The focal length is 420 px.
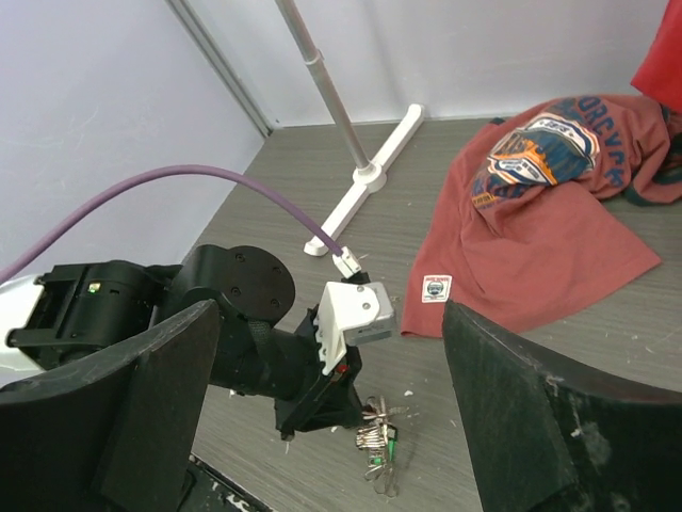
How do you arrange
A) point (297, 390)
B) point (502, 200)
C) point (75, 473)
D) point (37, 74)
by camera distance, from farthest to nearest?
point (37, 74), point (502, 200), point (297, 390), point (75, 473)

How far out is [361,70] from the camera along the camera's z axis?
816 mm

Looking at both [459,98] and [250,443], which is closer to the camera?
[250,443]

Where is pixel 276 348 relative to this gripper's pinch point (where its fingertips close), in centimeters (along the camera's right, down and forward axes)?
(-4.4, 5.1, 18.1)

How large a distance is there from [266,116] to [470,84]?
531 millimetres

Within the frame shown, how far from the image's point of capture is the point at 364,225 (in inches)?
28.35

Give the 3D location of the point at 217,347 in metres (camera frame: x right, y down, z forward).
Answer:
(-0.079, 0.058, 0.280)

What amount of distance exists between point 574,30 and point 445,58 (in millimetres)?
196

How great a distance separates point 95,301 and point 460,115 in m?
0.704

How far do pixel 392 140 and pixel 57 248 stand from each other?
0.654 metres

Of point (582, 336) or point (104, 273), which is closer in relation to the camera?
point (104, 273)

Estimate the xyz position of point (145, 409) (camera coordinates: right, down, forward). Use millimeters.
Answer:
(-43, 33, 94)

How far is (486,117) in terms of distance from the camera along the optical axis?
74.1 cm

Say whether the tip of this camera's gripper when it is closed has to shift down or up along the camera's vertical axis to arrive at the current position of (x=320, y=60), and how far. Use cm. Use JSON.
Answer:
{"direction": "up", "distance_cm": 29.9}

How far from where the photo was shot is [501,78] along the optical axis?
0.697 metres

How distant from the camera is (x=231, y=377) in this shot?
0.314 m

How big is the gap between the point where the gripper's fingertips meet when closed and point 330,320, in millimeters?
172

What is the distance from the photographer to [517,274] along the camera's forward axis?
1.675 ft

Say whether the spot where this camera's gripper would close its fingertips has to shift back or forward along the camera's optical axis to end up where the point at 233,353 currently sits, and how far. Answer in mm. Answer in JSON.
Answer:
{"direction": "forward", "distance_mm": 144}

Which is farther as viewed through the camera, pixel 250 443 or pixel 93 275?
pixel 250 443

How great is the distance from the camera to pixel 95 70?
76.4 cm

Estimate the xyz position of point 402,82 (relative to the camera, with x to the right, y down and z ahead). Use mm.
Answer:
(128, -340, 795)

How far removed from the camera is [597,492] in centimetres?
6.7

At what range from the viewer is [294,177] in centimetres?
89.5

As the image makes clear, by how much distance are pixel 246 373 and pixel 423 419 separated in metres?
0.264

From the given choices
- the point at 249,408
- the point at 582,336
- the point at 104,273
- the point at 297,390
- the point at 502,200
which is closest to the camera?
the point at 104,273

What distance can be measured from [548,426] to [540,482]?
1.2 centimetres
